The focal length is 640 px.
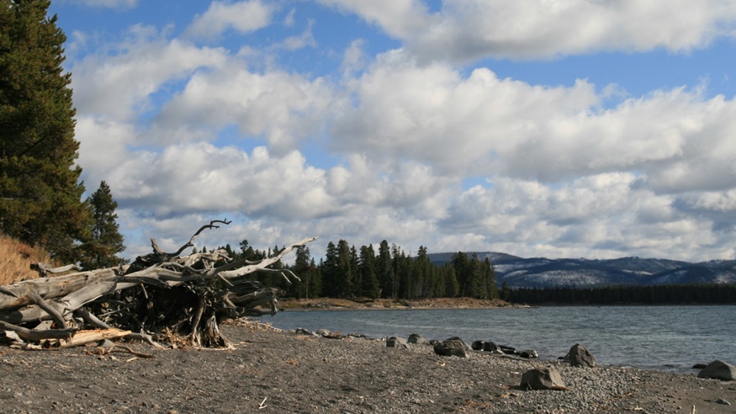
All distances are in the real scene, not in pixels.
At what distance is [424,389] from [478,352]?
43.2 ft

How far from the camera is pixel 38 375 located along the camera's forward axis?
7774 millimetres

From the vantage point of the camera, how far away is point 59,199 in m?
23.8

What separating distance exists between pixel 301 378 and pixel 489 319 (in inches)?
2363

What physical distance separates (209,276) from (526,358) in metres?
15.0

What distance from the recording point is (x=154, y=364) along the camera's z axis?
9.72 metres

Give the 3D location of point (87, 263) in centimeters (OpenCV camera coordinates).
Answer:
(-1194, 242, 2705)

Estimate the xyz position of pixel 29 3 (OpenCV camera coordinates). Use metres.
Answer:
(-14.04, -8.42, 26.04)

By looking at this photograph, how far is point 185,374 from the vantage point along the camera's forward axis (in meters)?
9.39

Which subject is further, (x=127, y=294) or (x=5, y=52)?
(x=5, y=52)

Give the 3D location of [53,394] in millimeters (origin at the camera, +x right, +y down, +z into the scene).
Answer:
(-3533, 2101, 7138)

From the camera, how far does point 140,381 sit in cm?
855

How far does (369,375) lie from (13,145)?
1881cm

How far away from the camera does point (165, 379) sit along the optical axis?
8911 mm

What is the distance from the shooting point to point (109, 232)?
156ft

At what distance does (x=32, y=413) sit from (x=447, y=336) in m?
31.9

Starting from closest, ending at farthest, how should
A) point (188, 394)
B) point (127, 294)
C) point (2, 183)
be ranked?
point (188, 394) → point (127, 294) → point (2, 183)

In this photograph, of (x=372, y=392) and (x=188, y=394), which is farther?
(x=372, y=392)

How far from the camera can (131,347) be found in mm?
11104

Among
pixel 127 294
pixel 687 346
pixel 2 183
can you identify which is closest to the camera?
pixel 127 294

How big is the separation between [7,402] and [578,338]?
33.2 meters

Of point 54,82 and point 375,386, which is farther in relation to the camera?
point 54,82

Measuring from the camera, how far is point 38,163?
23.2 metres
